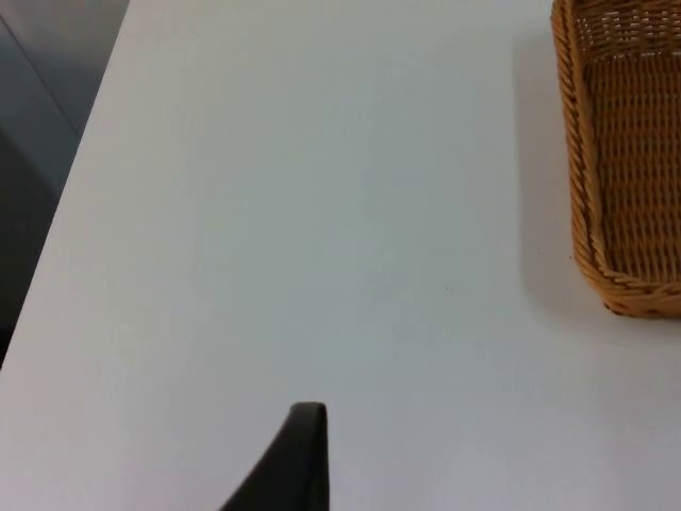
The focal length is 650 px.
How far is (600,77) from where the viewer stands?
532 millimetres

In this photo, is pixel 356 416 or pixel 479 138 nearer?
pixel 356 416

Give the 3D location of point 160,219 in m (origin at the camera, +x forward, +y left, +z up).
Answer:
(0.522, 0.147, 0.038)

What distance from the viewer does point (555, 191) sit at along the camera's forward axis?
1.602 ft

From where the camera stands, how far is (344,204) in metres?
0.507

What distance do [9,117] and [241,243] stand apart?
56.5 centimetres

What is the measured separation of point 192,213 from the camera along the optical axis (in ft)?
1.711

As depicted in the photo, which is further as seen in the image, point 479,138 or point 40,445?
point 479,138

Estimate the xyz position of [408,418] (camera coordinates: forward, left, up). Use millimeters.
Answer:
(404, -39, -94)

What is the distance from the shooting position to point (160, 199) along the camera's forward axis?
53.4 cm

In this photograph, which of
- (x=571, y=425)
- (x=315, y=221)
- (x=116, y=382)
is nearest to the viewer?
(x=571, y=425)

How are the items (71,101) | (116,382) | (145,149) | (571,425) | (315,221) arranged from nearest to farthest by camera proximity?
(571,425), (116,382), (315,221), (145,149), (71,101)

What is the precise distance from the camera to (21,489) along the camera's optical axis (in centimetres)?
41.1

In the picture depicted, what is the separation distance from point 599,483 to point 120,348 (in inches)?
15.80

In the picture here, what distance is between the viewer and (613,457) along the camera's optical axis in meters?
0.106

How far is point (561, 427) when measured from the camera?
1.279 ft

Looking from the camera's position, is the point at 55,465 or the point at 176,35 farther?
the point at 176,35

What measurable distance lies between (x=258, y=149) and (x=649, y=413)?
1.161 feet

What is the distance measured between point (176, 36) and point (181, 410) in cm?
39.9

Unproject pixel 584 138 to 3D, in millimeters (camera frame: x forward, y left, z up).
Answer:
(430, -157, 84)

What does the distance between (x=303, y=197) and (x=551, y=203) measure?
0.616ft

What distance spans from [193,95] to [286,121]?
100 mm

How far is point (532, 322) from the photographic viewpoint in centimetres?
43.1
